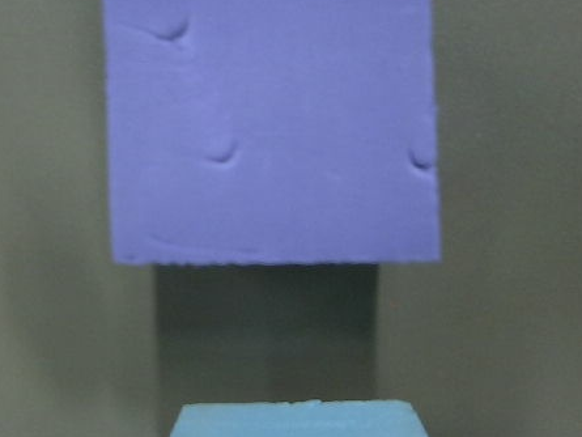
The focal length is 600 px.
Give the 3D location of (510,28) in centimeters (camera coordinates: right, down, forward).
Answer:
(6.1, -5.3, 17.0)

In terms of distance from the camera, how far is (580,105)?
0.564 feet

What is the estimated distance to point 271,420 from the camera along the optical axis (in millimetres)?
145

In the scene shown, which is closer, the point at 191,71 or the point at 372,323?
the point at 191,71

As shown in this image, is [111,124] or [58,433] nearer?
[111,124]

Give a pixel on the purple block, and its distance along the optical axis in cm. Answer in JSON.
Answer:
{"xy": [271, 100], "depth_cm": 11.0}

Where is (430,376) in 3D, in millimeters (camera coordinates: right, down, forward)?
(39, 44, 177)

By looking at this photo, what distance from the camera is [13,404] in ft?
0.571

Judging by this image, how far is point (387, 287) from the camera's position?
0.572 feet

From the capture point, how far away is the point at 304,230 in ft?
0.365

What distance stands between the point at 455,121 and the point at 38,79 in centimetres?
11.9

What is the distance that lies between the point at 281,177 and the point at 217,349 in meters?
0.080

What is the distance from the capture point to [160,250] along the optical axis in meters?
0.111

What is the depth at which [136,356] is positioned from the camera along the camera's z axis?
0.570 feet

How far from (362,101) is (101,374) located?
115 millimetres

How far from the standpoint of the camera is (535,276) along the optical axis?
0.575 ft

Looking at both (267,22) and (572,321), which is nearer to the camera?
(267,22)

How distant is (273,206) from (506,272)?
92 millimetres
